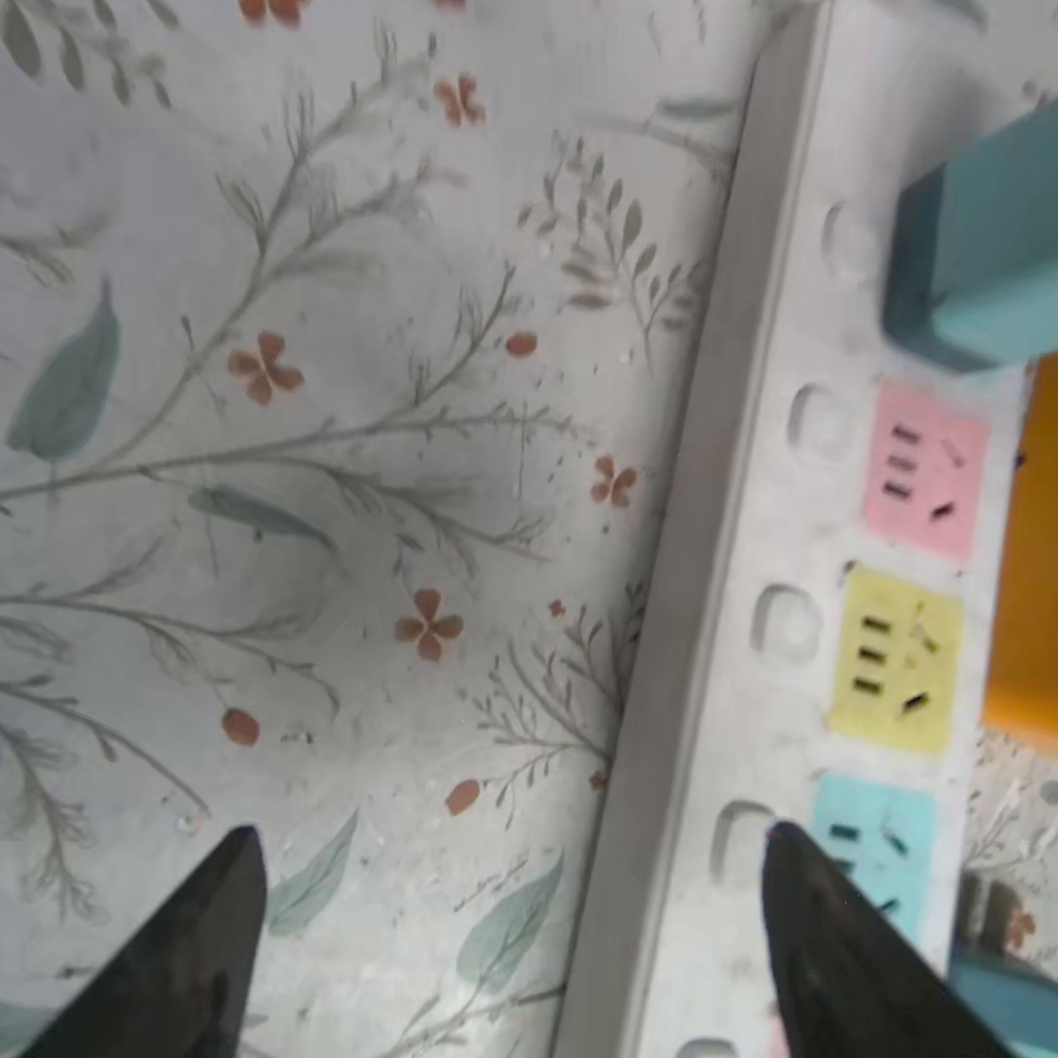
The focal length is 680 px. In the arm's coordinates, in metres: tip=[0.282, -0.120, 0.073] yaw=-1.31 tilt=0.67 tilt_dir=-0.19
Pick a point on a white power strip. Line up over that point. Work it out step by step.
White power strip: pixel (870, 100)
Going straight down, the gripper lands at: (425, 753)
Offset right in the image ≈ 0.098 m
Offset up in the image ≈ 0.141 m
Image right, in the arm's axes = (cos(yaw), sin(yaw)) = (cos(-1.31), sin(-1.31)) = (0.258, -0.966)
Image up, in the arm's axes = (-sin(yaw), cos(yaw)) = (0.966, 0.258)
Move = offset right × image right + offset up × image up = 0.098 × (0.258, -0.966) + 0.141 × (0.966, 0.258) = (0.161, -0.058) m
Goal = tip + move = (0.282, -0.120) + (0.161, -0.058) = (0.443, -0.178) m
Length of the move = √(0.161² + (-0.058)²) = 0.171 m
Lined up to begin with (within 0.02 m)? 0.171 ≥ 0.02, so no
